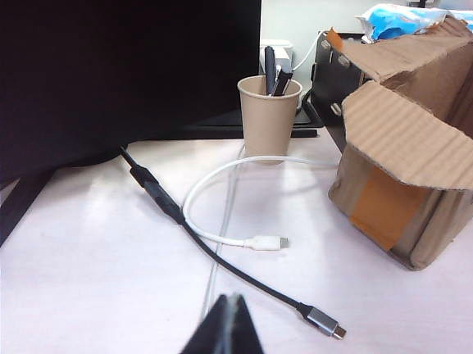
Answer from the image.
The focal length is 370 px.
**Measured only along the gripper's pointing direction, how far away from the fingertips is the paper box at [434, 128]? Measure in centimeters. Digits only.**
15.5

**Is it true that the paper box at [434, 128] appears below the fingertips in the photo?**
no

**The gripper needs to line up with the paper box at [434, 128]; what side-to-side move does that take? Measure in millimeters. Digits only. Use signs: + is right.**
+114

